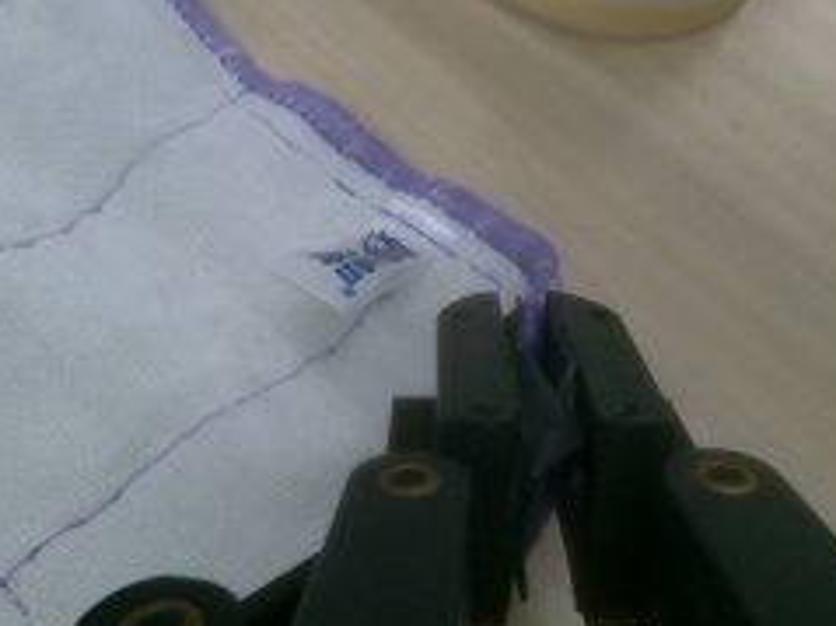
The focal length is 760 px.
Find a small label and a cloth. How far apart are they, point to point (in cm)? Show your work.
Small label: pixel (351, 274), depth ≈ 10.2 cm
Cloth: pixel (47, 407), depth ≈ 9.3 cm
Difference in the image plane ≈ 4.0 cm
Depth difference = 10.2 - 9.3 = 0.9 cm
Straight-line distance = sqrt(difference in the image plane^2 + depth difference^2) = sqrt(4.0^2 + 0.9^2) = 4.1 cm
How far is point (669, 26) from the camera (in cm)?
14.2
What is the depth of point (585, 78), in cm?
14.2
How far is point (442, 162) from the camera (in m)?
0.135
